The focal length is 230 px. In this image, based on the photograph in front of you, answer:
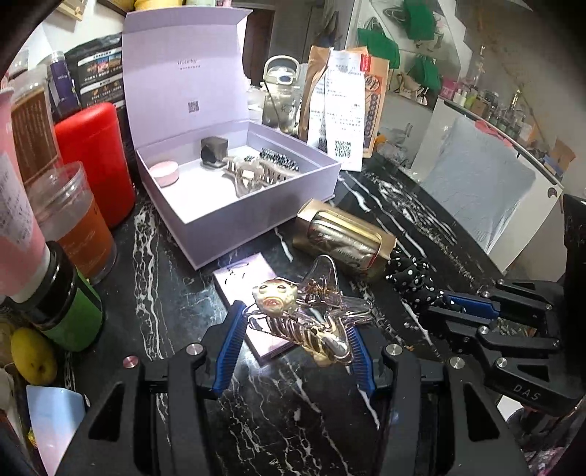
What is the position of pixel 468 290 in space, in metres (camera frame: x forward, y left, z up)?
(0.236, -0.245, -0.059)

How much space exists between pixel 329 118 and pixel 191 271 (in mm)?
342

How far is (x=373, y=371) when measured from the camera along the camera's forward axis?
68 mm

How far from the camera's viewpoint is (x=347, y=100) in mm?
343

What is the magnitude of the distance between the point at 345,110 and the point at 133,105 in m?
0.363

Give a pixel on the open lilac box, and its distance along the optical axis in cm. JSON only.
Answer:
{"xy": [234, 205], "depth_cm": 19.7}

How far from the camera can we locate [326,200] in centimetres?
31.4

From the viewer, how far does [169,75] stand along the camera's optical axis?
0.781 ft

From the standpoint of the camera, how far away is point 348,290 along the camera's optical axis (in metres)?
0.216

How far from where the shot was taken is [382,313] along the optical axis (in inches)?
7.95

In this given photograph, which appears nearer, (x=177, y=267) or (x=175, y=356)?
(x=175, y=356)

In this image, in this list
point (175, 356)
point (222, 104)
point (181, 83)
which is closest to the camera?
point (175, 356)

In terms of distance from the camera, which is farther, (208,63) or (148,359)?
(208,63)

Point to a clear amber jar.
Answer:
(73,220)

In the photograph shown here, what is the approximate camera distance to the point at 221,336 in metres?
0.086

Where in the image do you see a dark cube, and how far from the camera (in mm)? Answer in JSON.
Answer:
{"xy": [214, 148], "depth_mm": 311}

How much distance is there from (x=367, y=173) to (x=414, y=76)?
92.91 inches

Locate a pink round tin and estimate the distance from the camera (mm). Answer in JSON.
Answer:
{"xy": [165, 174], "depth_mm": 276}

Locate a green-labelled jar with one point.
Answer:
(70, 311)

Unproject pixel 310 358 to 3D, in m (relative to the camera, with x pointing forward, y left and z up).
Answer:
(0.166, -0.015, -0.089)

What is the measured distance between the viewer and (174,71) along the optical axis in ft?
0.788

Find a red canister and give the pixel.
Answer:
[95, 161]

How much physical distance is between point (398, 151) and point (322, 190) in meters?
1.835
